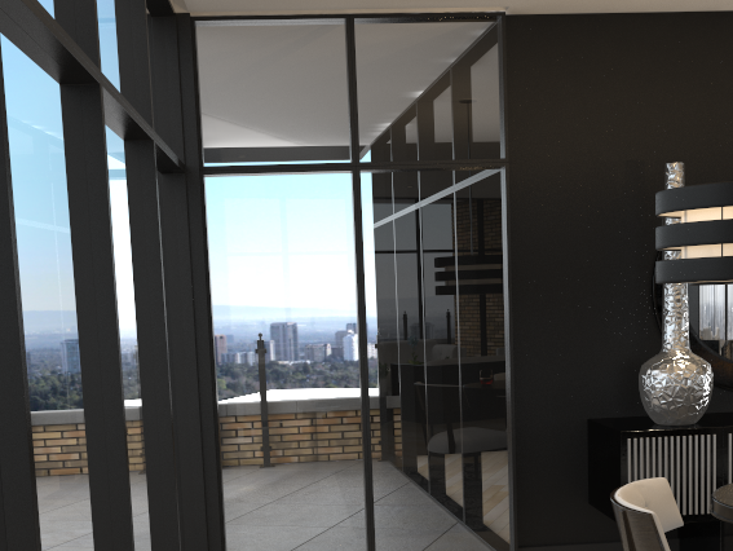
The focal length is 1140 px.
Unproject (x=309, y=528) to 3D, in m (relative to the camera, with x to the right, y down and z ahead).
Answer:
(-0.29, 1.25, 5.59)

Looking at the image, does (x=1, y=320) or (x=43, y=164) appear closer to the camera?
(x=1, y=320)

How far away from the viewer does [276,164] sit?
5.57 metres

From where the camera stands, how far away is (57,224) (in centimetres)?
282

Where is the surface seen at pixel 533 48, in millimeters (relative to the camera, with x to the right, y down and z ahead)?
(807, -1080, 5731)

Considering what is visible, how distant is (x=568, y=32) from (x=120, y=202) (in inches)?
109

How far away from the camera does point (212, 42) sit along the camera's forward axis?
5614mm

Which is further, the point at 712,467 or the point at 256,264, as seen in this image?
the point at 256,264

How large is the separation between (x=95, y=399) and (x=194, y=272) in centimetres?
237

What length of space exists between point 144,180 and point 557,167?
7.35 ft

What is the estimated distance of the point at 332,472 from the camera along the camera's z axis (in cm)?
560

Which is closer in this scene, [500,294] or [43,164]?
[43,164]

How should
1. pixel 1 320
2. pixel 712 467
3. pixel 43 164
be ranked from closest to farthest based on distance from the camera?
pixel 1 320 → pixel 43 164 → pixel 712 467

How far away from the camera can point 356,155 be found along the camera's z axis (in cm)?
560

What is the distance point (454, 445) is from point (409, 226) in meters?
1.10

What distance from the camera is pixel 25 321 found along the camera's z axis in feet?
7.93

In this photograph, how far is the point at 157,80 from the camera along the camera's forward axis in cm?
505

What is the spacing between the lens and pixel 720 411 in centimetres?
575

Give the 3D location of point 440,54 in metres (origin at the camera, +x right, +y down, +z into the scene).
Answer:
(0.36, -1.04, 5.69)

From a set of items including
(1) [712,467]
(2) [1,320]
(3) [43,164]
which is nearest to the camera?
(2) [1,320]

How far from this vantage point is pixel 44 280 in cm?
263

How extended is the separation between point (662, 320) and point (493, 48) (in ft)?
5.05

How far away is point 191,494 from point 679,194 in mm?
3020
